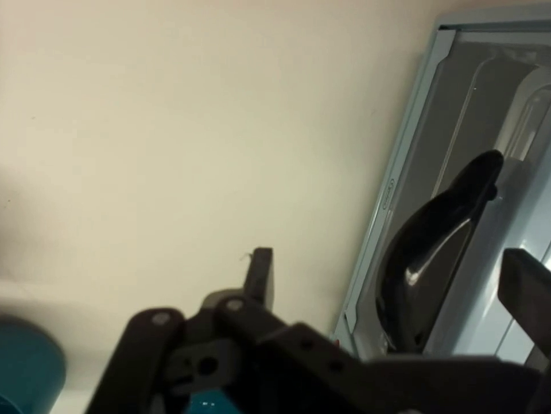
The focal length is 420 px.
### Work out how far the curved black door handle at 425,250 is from the camera's viewpoint. (Unit: cm) Reply in plain English.
Relative to the camera, the curved black door handle at 425,250 sits at a depth of 21 cm.

### For a 7 cm opening, is the curved black door handle at 425,250 narrow enough?
yes

### So how long's the curved black door handle at 425,250 (cm)? Reply in plain English.
Along its longest axis, the curved black door handle at 425,250 measures 10 cm.

